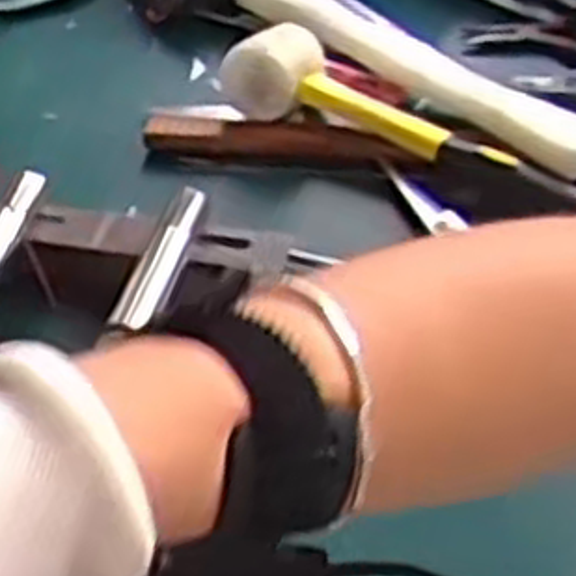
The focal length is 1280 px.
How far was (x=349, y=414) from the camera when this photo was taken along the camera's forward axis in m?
0.293

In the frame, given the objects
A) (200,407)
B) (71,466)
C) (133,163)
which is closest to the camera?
(71,466)

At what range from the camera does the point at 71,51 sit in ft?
2.923

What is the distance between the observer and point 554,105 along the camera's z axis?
74.1cm

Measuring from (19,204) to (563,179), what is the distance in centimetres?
30.4

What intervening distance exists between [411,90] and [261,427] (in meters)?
0.554

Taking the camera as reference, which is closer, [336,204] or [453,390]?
[453,390]

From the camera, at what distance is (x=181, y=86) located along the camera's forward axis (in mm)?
857

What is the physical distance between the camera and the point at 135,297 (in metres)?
0.668

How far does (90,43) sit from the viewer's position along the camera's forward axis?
89.8 centimetres

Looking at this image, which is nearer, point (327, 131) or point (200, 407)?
point (200, 407)

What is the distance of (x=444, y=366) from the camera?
1.034 ft

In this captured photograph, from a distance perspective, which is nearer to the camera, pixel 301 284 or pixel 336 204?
pixel 301 284

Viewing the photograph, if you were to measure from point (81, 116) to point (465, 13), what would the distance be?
10.79 inches

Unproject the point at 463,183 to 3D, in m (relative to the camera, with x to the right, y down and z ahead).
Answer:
(0.103, -0.061, 0.747)

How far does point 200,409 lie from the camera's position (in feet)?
0.907

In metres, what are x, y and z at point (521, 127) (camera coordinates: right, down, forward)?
(0.134, -0.092, 0.733)

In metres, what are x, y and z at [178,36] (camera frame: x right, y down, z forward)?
(-0.078, -0.178, 0.902)

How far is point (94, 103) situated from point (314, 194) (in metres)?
0.172

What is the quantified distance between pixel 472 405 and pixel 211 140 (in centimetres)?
49.7

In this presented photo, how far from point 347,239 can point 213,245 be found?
12.4 cm

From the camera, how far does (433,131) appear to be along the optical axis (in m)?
0.747

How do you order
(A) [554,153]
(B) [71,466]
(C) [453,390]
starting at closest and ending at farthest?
1. (B) [71,466]
2. (C) [453,390]
3. (A) [554,153]
